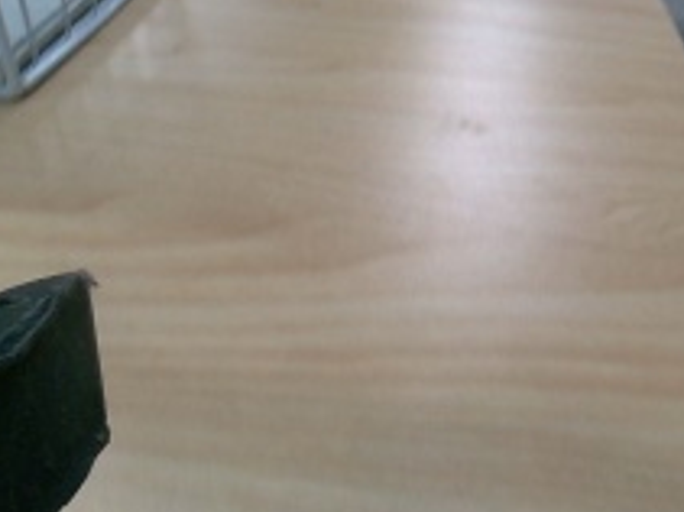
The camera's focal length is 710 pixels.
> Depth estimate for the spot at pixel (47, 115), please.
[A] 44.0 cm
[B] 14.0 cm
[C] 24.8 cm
[C] 24.8 cm
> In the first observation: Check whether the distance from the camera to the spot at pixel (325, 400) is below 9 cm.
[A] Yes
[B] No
[B] No
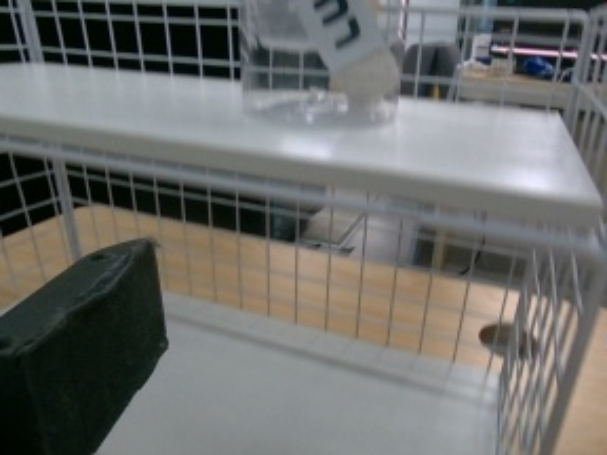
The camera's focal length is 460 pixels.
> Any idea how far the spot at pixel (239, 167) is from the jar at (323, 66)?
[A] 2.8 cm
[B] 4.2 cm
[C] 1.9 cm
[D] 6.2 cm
[D] 6.2 cm
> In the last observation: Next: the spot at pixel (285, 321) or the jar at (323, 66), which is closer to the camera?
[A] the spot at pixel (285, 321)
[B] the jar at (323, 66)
[B] the jar at (323, 66)
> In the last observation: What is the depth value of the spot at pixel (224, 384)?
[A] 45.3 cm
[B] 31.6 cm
[B] 31.6 cm
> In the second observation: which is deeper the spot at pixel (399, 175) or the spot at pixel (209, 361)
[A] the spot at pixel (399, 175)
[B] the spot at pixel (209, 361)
[B] the spot at pixel (209, 361)
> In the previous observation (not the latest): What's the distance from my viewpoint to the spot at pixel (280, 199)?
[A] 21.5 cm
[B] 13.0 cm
[A] 21.5 cm
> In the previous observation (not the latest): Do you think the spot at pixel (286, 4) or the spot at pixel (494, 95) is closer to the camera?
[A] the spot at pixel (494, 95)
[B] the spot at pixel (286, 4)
[A] the spot at pixel (494, 95)
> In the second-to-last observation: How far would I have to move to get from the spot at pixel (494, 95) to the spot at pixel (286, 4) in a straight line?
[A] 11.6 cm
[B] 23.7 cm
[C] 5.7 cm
[A] 11.6 cm
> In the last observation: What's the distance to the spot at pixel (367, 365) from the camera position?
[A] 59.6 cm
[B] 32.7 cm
[B] 32.7 cm
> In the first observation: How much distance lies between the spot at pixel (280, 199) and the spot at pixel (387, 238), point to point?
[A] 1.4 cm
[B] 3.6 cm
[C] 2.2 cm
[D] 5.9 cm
[B] 3.6 cm
